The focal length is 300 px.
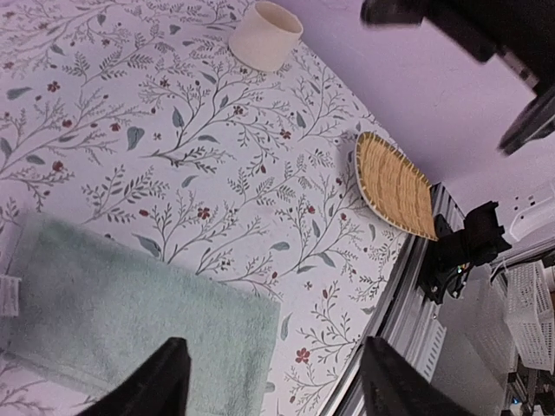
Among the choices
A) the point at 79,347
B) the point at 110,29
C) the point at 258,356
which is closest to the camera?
the point at 79,347

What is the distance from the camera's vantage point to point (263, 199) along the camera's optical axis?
0.34m

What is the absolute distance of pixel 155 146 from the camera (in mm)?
300

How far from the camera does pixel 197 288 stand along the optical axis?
0.26 metres

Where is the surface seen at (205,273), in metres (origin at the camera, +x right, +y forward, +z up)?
(-0.066, 0.275, -0.067)

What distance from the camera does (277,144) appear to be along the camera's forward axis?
0.40 meters

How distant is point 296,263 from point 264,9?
389 mm

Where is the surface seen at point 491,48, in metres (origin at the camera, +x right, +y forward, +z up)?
(0.131, 0.129, 0.094)

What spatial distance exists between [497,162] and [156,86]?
0.68 m

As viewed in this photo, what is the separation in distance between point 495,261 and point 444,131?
1.281ft

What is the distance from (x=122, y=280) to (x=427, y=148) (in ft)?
2.12

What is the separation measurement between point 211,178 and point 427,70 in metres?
0.49

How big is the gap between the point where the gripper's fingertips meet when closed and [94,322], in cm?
19.2

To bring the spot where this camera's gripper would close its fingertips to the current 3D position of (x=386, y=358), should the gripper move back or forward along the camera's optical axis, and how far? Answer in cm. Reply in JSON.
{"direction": "back", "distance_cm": 1.8}

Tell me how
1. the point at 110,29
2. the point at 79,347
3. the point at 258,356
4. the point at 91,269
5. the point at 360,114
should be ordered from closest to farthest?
the point at 79,347
the point at 91,269
the point at 258,356
the point at 110,29
the point at 360,114

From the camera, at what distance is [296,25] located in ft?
1.39

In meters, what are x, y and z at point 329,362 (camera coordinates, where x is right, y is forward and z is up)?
(0.063, 0.299, -0.180)

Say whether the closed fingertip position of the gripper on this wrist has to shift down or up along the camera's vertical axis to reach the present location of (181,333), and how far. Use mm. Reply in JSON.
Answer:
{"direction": "down", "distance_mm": 62}

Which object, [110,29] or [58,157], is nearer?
[58,157]

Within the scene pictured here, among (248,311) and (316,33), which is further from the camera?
(316,33)

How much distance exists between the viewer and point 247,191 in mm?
339

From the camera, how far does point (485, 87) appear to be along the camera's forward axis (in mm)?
459

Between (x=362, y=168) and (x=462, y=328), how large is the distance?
0.37 metres

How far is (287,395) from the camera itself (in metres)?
0.26

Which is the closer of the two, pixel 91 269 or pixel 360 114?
pixel 91 269

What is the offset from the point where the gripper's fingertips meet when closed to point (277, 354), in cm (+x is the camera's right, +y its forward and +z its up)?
(0.2, 18.0, -10.2)

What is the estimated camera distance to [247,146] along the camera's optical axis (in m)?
0.37
